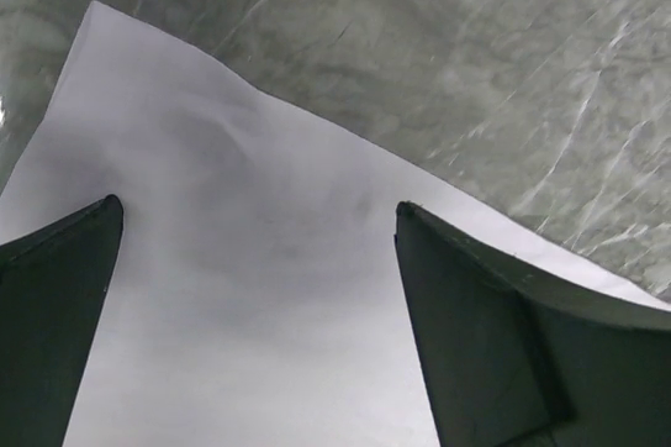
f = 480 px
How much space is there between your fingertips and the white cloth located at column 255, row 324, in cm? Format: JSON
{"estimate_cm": 6.1}

